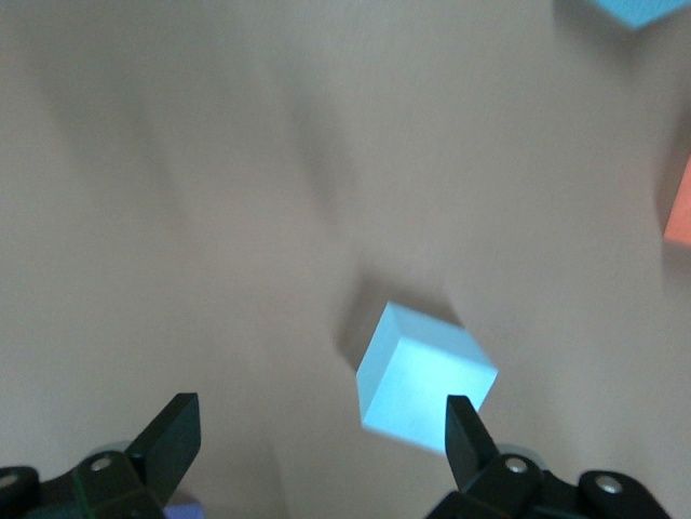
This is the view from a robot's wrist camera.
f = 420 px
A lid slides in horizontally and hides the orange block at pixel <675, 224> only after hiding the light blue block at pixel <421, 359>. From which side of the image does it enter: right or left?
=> left
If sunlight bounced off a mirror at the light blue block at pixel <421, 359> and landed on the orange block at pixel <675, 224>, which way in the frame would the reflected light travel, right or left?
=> right
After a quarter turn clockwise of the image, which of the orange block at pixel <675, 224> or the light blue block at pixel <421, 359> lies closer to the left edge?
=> the light blue block
